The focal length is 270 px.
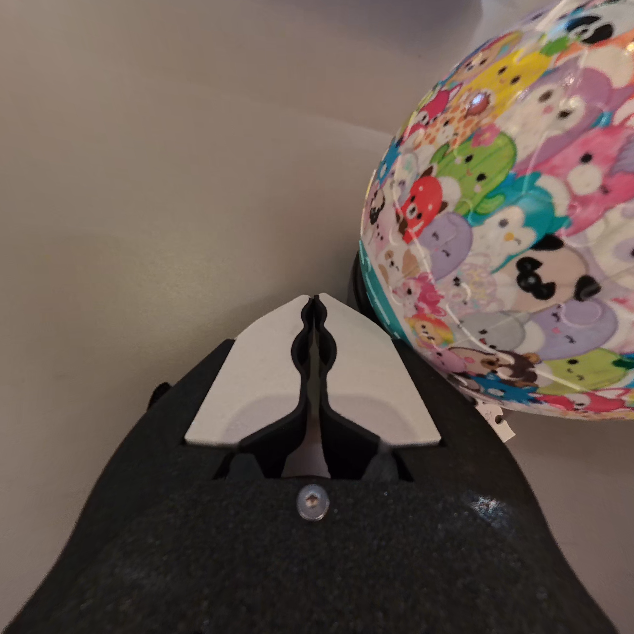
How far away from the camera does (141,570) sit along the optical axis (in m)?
0.041

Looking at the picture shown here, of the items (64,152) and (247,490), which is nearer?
(247,490)

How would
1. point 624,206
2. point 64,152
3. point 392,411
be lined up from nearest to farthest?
point 624,206, point 392,411, point 64,152

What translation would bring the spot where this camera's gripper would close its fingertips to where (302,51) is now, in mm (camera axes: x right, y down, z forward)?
(-8, -164, 31)

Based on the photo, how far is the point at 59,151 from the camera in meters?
0.129

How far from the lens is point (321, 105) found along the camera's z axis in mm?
171

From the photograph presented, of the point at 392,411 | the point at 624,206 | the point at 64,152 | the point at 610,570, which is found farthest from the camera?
the point at 610,570

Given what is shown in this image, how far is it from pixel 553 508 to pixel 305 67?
323mm

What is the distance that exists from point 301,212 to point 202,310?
7.9 cm

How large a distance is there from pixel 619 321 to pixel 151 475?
0.102 metres

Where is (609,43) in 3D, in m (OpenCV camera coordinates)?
(0.055, -0.052, 0.050)

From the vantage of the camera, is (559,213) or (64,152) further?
(64,152)

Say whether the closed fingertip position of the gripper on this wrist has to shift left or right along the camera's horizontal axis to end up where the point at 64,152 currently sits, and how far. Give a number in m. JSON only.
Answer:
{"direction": "left", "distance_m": 0.121}

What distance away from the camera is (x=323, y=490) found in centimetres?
5.1

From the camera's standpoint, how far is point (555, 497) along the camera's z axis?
169mm

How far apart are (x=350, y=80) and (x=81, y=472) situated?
0.870ft

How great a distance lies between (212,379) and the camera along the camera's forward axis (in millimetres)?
79

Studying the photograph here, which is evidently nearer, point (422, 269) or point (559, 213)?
point (559, 213)

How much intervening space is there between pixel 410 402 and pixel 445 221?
0.160ft

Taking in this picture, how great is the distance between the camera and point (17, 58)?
130 millimetres

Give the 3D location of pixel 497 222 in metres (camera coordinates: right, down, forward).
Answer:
(0.041, -0.021, 0.061)

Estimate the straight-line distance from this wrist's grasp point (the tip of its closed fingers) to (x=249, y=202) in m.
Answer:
0.066

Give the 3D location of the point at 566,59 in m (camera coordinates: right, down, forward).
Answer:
(0.051, -0.052, 0.054)

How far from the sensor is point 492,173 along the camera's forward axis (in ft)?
0.198

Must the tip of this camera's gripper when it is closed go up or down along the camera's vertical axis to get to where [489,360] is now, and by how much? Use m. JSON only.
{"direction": "down", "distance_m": 0.022}

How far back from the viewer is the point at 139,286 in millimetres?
129

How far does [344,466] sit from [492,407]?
100mm
